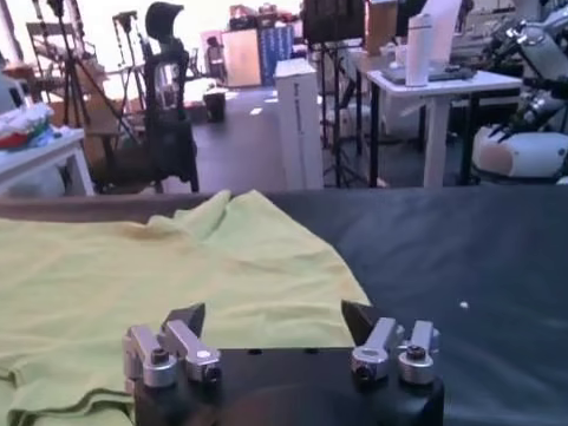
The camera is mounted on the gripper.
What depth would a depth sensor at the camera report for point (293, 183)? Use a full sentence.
From the lens, point (293, 183) is about 1.21 m away.
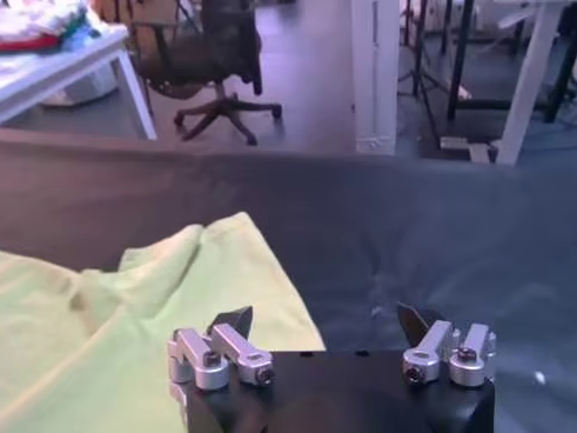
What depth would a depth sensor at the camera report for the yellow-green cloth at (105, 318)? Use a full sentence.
From the lens, the yellow-green cloth at (105, 318) is about 0.31 m away.
